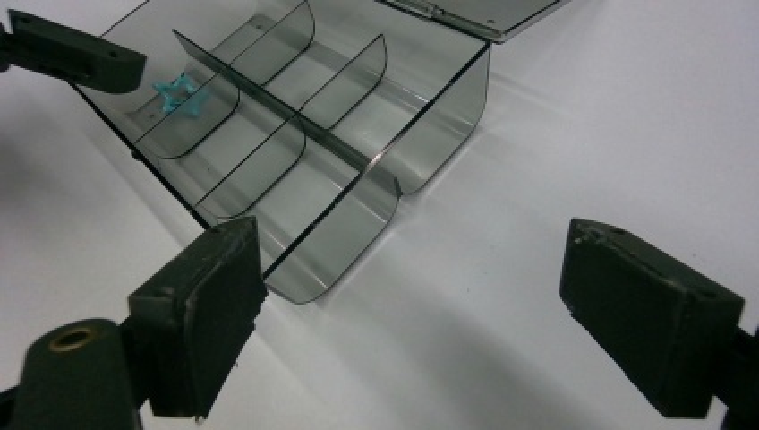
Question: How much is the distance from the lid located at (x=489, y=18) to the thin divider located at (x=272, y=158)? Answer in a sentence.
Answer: Between the lid located at (x=489, y=18) and the thin divider located at (x=272, y=158), the distance is 11 cm.

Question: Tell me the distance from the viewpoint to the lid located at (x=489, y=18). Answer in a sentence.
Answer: The lid located at (x=489, y=18) appears at a camera distance of 16 cm.

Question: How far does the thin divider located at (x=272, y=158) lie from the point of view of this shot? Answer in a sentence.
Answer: The camera sees the thin divider located at (x=272, y=158) at a depth of 18 cm.

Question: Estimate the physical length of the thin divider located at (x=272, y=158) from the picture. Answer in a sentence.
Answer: At its longest, the thin divider located at (x=272, y=158) measures roughly 6 cm.

